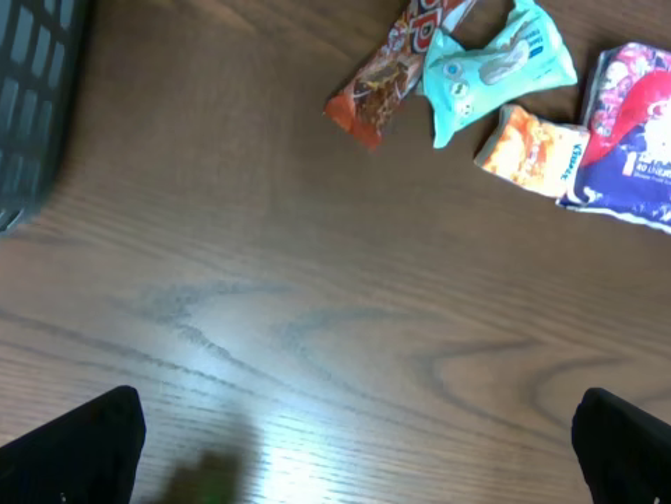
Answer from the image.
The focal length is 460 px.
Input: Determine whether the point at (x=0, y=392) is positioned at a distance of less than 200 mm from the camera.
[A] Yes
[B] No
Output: [B]
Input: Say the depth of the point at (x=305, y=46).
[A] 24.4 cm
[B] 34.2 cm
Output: [B]
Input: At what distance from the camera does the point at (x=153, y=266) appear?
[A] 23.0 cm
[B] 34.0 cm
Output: [B]
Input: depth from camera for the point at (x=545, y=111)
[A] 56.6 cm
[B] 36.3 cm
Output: [B]
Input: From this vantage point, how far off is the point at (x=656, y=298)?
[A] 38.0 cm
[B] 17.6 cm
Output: [A]
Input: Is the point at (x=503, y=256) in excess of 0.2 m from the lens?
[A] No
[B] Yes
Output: [B]
